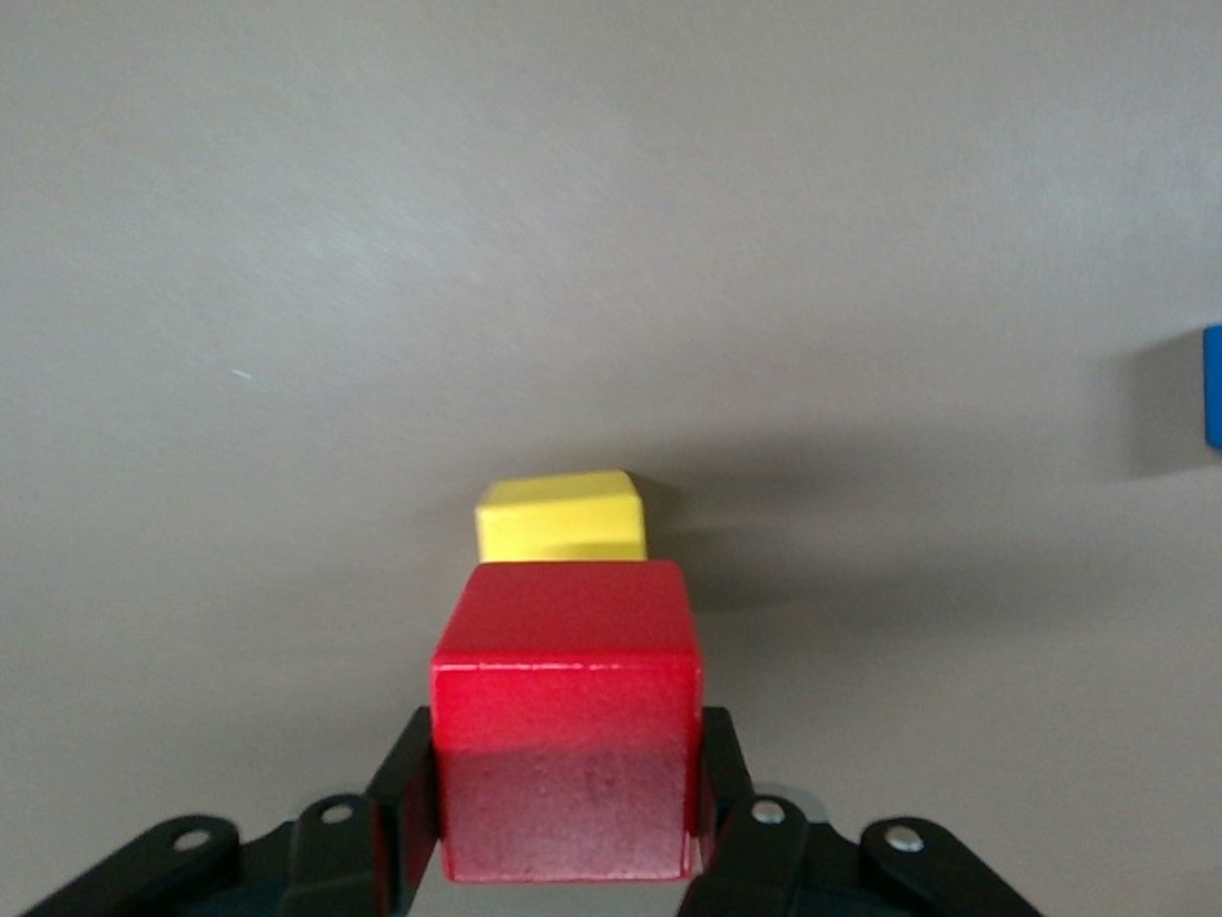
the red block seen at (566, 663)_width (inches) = 1.9
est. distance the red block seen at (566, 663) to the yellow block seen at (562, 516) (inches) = 4.1
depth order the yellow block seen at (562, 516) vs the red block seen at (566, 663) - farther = yellow block
